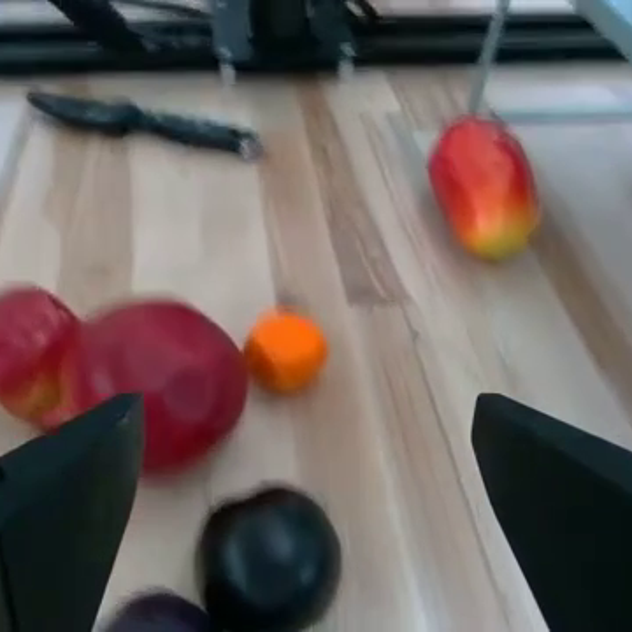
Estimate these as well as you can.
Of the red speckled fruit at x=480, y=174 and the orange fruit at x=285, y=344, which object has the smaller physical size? The orange fruit
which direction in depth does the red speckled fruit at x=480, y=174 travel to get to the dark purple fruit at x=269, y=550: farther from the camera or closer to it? Closer
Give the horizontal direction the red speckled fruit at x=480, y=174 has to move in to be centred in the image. Left
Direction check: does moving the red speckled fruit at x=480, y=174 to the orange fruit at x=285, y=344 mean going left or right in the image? Left
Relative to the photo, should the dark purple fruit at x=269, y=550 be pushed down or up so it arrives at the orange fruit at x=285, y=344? Up
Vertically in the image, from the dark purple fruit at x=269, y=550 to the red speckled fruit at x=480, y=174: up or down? Up
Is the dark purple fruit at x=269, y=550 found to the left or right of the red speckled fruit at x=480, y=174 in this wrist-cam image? Left
